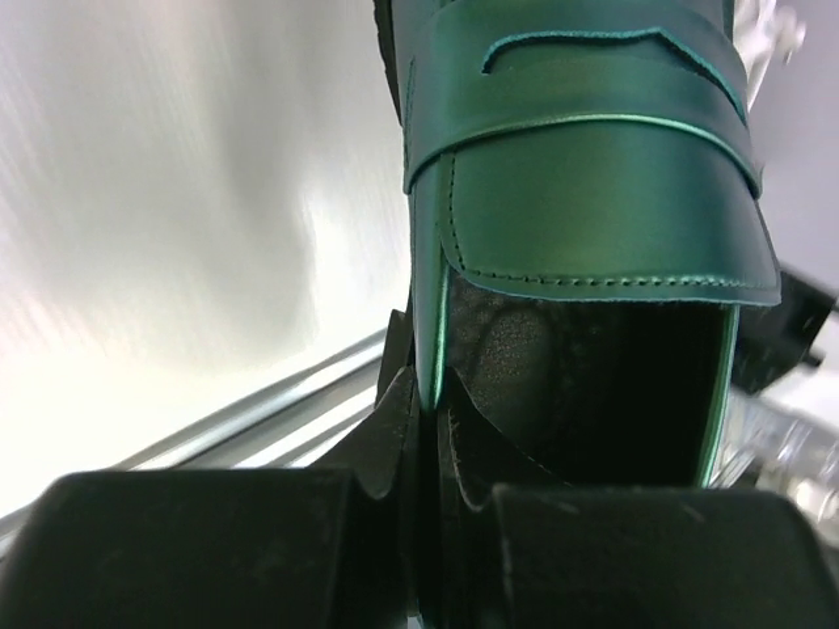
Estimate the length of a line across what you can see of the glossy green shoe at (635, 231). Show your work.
Real size ≈ 7.0 cm
Endpoints: (413, 256), (761, 217)
Size in the image = √((761 - 413)² + (256 - 217)²) = 350 px
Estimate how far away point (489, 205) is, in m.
0.09
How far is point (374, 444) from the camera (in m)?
0.09
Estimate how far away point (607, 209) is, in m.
0.09
